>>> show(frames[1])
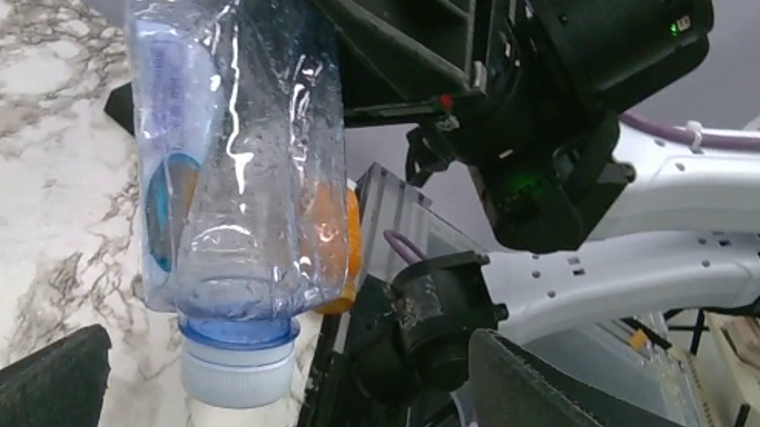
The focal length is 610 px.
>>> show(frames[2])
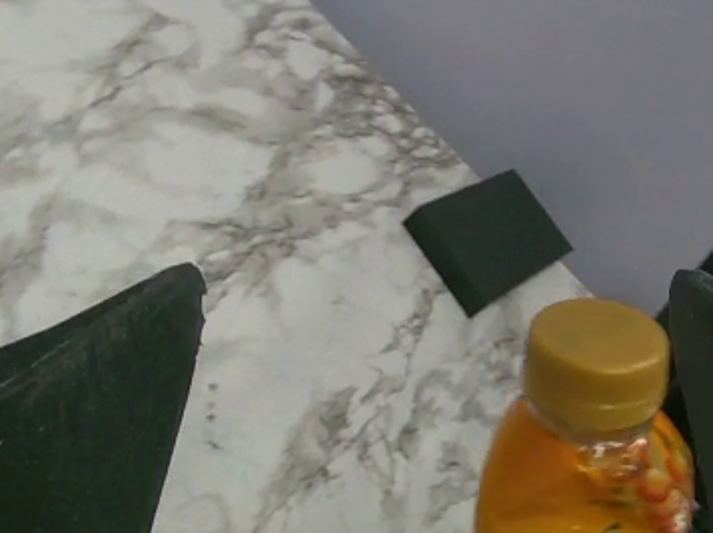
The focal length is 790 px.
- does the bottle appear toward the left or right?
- Right
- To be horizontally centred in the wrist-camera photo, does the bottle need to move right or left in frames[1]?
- Right
